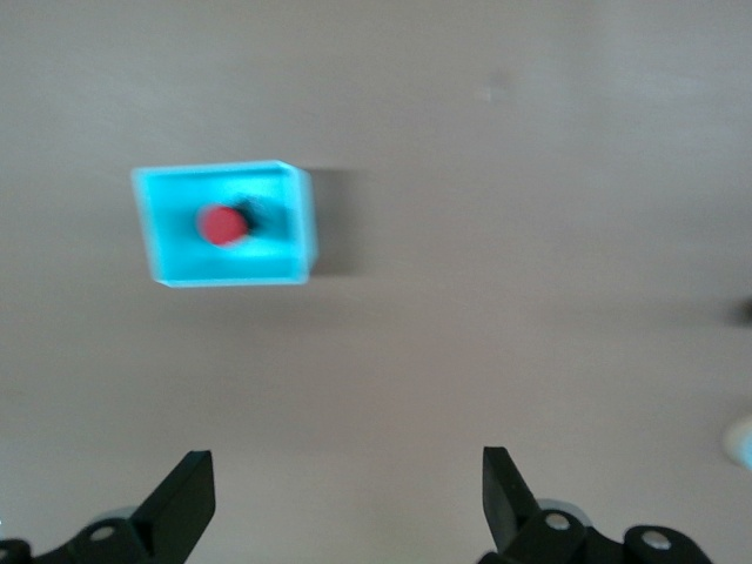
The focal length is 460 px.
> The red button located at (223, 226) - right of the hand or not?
no
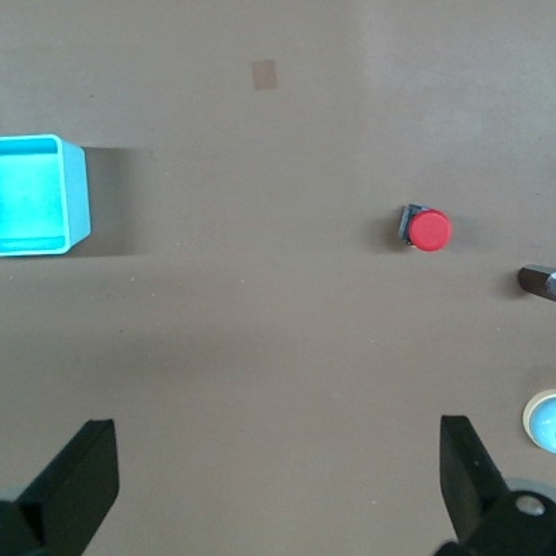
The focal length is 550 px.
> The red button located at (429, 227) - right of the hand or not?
yes
